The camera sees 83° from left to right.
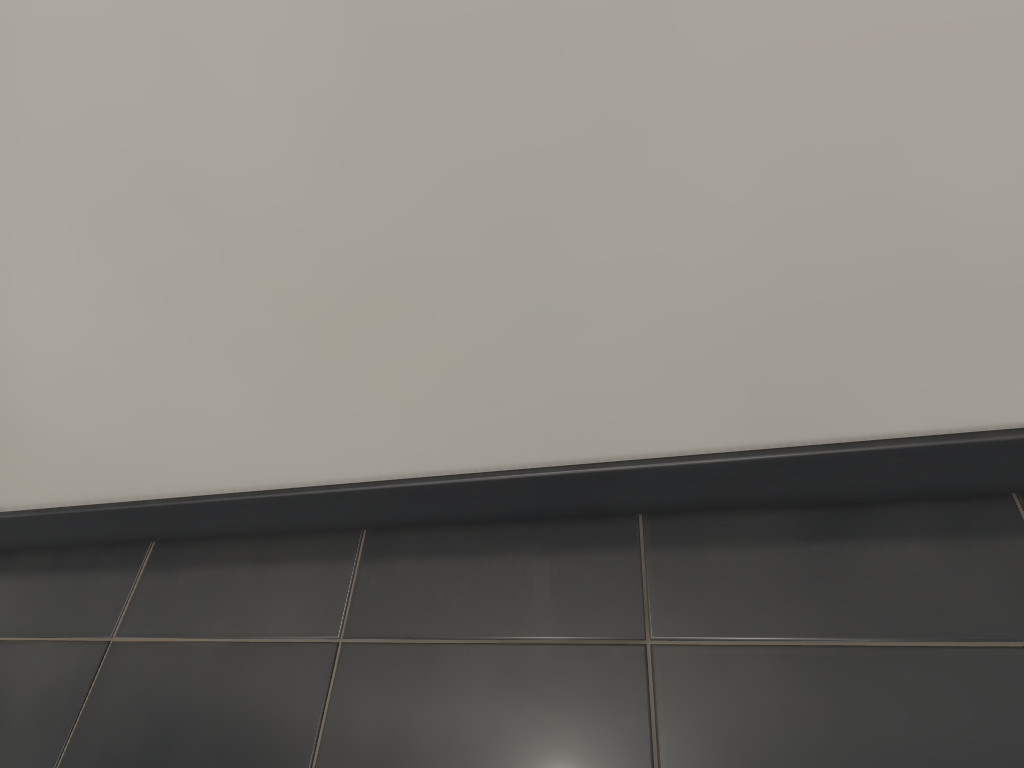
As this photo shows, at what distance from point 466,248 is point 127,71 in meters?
0.163

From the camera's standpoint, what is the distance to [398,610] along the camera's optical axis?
58.3 cm

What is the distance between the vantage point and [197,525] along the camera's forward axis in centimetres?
67.2

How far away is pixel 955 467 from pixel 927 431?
5.2 centimetres

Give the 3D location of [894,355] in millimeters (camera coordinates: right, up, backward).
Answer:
(235, 18, -359)

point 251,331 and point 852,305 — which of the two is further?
point 251,331

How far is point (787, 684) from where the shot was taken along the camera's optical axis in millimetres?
452

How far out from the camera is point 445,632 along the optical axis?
556 millimetres

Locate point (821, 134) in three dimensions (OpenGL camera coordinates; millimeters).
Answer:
(130, 105, -246)

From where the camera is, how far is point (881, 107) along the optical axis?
0.770ft

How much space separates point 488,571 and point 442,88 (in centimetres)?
45.7

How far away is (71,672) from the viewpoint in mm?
660

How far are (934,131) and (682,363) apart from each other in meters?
0.177

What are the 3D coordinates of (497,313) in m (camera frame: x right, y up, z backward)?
(-0.009, 0.043, -0.352)

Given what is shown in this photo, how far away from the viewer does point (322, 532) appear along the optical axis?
665 millimetres

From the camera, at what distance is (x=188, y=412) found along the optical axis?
476 mm

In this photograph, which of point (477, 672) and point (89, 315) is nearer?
point (89, 315)

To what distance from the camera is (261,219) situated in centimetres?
30.4

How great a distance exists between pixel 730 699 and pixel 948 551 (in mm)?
213

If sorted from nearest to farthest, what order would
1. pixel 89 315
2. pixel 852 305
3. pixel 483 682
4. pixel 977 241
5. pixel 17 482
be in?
pixel 977 241, pixel 852 305, pixel 89 315, pixel 483 682, pixel 17 482

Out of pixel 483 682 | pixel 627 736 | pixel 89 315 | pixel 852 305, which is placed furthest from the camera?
pixel 483 682

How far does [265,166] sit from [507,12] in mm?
135

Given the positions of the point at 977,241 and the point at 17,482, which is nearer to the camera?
the point at 977,241
